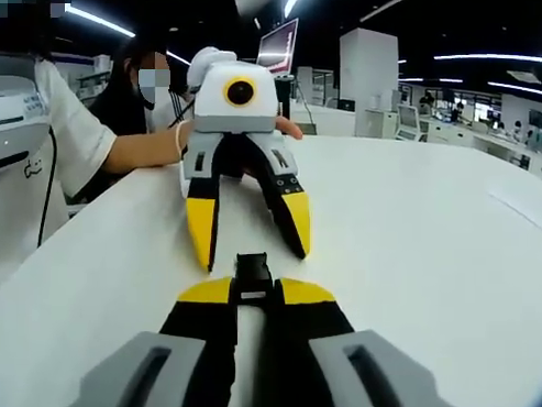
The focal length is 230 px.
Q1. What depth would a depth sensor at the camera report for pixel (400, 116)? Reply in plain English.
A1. Somewhere near 9.7 feet.

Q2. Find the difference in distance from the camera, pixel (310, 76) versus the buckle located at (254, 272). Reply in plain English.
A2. 15.8 feet more distance.

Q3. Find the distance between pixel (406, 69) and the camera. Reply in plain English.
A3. Somewhere near 14.1 feet.

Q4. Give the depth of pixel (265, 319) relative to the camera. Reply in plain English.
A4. 0.4 feet, roughly.

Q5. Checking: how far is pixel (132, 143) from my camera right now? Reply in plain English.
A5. The depth is 1.2 feet.

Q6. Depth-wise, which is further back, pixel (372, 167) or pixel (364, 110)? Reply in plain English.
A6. That's pixel (364, 110).

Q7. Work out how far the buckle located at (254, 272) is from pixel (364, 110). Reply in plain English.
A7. Around 16.3 feet.

